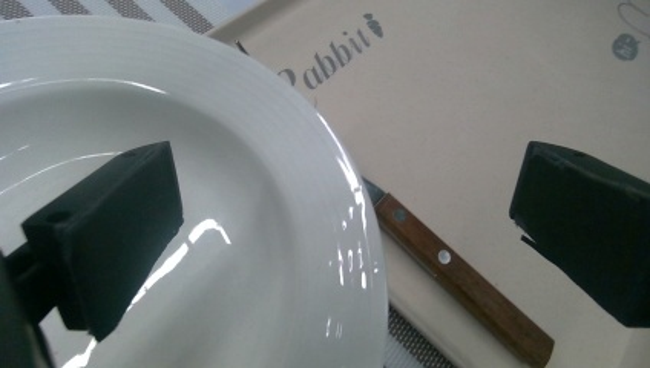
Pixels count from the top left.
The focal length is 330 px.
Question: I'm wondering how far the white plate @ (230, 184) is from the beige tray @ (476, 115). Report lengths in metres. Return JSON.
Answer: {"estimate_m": 0.144}

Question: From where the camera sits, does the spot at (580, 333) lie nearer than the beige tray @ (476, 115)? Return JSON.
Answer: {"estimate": true}

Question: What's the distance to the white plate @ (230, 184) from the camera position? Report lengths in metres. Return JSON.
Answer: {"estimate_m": 0.146}

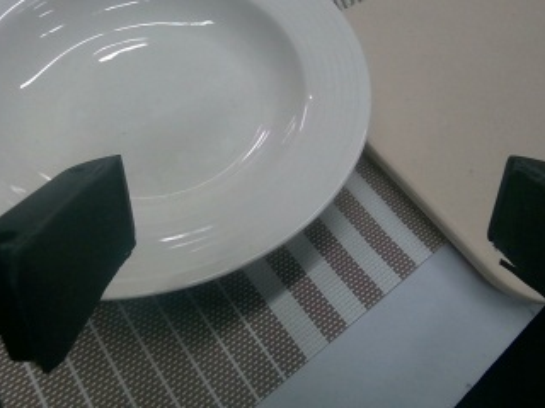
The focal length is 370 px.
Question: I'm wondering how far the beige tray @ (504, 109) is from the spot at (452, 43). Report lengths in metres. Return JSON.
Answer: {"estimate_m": 0.059}

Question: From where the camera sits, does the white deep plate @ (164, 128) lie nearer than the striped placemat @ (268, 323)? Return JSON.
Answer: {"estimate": false}

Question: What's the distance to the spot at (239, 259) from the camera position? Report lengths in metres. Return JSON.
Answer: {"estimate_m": 0.133}

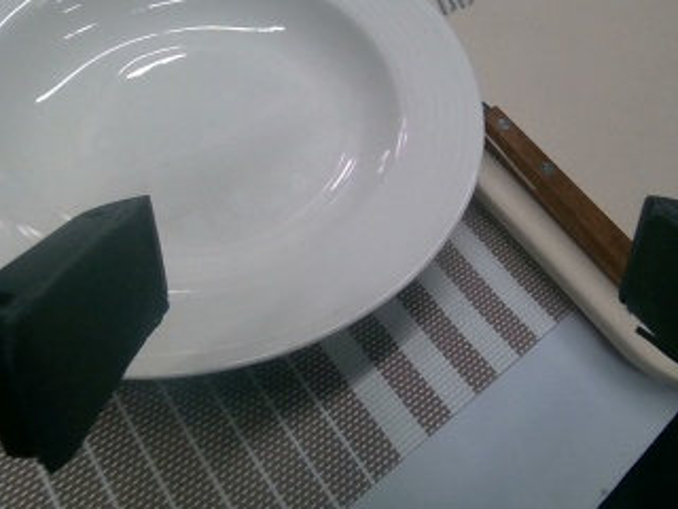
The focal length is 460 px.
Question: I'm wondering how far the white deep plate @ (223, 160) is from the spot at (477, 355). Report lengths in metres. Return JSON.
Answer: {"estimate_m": 0.124}

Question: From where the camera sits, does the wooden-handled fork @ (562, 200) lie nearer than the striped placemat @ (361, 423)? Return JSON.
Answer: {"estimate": false}

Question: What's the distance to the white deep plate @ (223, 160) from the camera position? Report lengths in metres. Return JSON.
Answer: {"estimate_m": 0.186}

